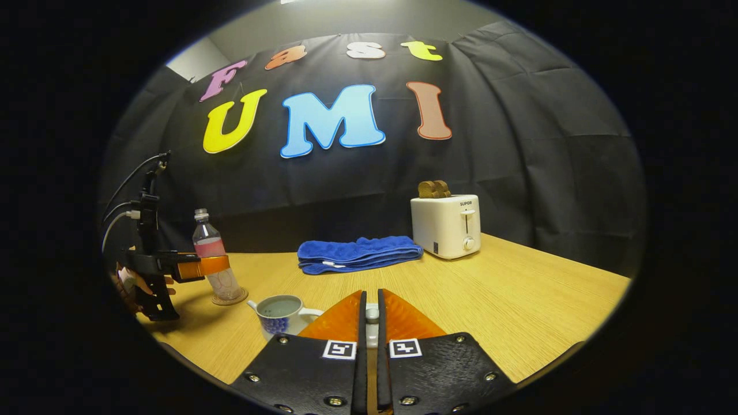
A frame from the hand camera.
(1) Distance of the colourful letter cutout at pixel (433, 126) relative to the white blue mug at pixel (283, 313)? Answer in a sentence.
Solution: Going straight from the white blue mug at pixel (283, 313) to the colourful letter cutout at pixel (433, 126) covers 77.8 centimetres.
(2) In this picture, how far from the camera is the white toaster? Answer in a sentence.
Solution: The distance between the lens and the white toaster is 38.8 centimetres.
